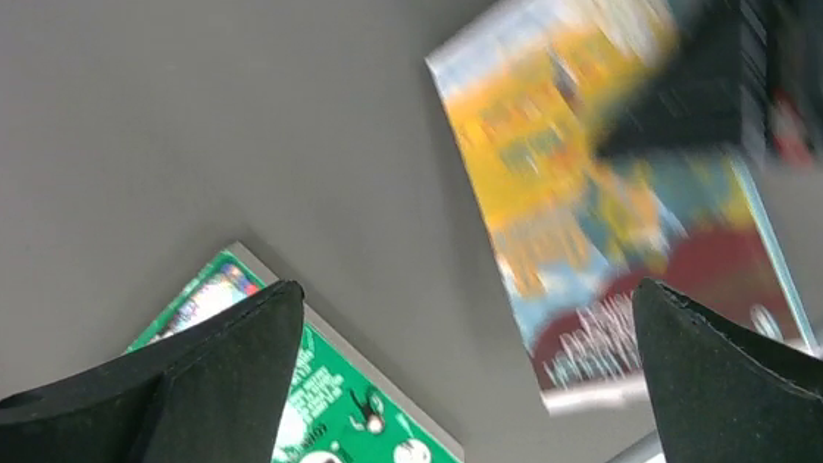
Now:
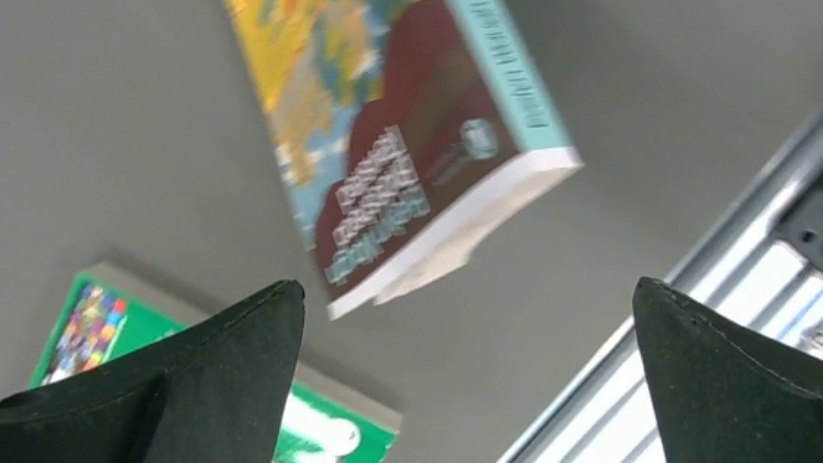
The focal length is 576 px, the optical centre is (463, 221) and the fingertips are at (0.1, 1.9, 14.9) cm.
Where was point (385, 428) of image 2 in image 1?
[456, 460]
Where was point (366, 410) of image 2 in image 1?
[442, 440]
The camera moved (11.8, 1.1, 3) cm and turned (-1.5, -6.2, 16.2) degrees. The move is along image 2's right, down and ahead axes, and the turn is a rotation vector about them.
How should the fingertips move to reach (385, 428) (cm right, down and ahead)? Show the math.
Same point in image 1: (456, 460)
Lens distortion: small
Without the rotation = (456, 460) rotated by (1.5, 6.2, -16.2) degrees = (583, 429)
Disparity in x = 583 - 385 = 198 px
Pixels from centre = 583 - 463 = 120 px
Depth = (focal length · move right - pixels from centre · move ahead) / disparity = (576 · 11.8 - 120 · 3) / 198 = (6796.8 - 360) / 198 = 6436.8 / 198 = 32.5 cm
Right of the camera = (x - centre x) · depth / focal length = (385 - 463) · 32.5 / 576 = -4.4 cm
Down from the camera = (y - centre y) · depth / focal length = (428 - 221) · 32.5 / 576 = 11.7 cm
Offset = (right, down, depth) - fingertips = (-4.4, 11.7, 32.5) - (0.1, 1.9, 14.9) = (-4.5, 9.8, 17.6) cm
Between the fingers? no
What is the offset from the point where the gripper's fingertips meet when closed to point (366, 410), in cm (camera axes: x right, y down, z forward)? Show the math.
Same point in image 1: (442, 440)
Lens distortion: small
Without the rotation = (442, 440) rotated by (1.5, 6.2, -16.2) degrees = (563, 413)
Disparity in x = 563 - 366 = 197 px
Pixels from centre = 563 - 463 = 100 px
Depth = (focal length · move right - pixels from centre · move ahead) / disparity = (576 · 11.8 - 100 · 3) / 197 = (6796.8 - 300) / 197 = 6496.8 / 197 = 33.0 cm
Right of the camera = (x - centre x) · depth / focal length = (366 - 463) · 33.0 / 576 = -5.6 cm
Down from the camera = (y - centre y) · depth / focal length = (410 - 221) · 33.0 / 576 = 10.8 cm
Offset = (right, down, depth) - fingertips = (-5.6, 10.8, 33.0) - (0.1, 1.9, 14.9) = (-5.7, 8.9, 18.1) cm
Between the fingers? no
